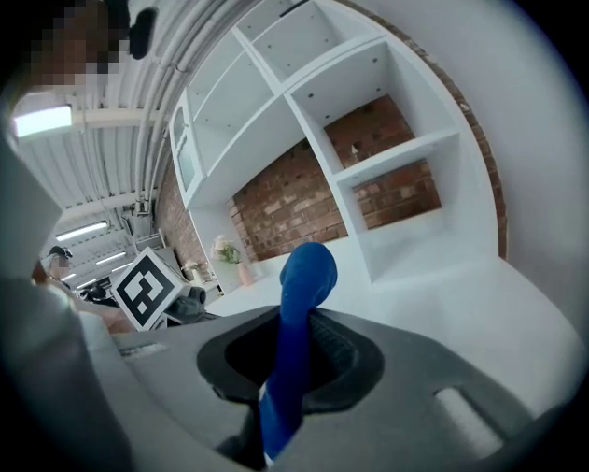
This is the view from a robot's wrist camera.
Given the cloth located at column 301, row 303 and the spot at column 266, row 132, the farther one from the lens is the spot at column 266, row 132.
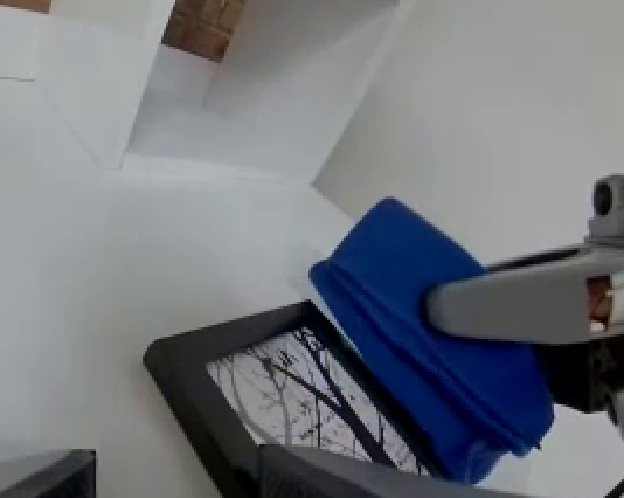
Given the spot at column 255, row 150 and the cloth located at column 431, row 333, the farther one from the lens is the spot at column 255, row 150.
